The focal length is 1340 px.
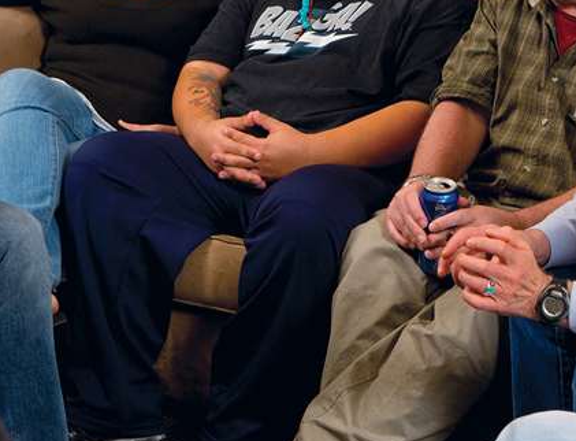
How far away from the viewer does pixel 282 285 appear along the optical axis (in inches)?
95.1

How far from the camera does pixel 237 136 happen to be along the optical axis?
267 centimetres

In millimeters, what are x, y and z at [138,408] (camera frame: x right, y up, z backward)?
(-283, -356, -2600)

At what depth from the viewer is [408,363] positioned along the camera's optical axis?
218cm

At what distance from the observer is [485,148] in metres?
2.65

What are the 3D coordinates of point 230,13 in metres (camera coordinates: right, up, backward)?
(-0.13, 0.47, -3.00)

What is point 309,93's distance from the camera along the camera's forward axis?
9.16 feet

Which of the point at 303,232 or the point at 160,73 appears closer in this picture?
the point at 303,232

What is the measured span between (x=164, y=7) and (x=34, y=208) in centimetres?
67

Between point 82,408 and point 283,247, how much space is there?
55 centimetres

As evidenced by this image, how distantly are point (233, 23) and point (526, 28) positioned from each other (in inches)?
28.8

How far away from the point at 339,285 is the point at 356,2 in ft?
2.45

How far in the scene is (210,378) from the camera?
2625mm

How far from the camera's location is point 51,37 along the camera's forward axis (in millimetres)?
3168

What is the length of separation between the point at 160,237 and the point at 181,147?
0.25 m

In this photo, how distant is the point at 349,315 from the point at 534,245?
35 centimetres

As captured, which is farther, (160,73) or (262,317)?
(160,73)

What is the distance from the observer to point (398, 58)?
2.77m

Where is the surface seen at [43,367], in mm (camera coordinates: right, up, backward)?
(-413, -247, -2310)

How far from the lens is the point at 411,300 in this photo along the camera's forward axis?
2.34 metres
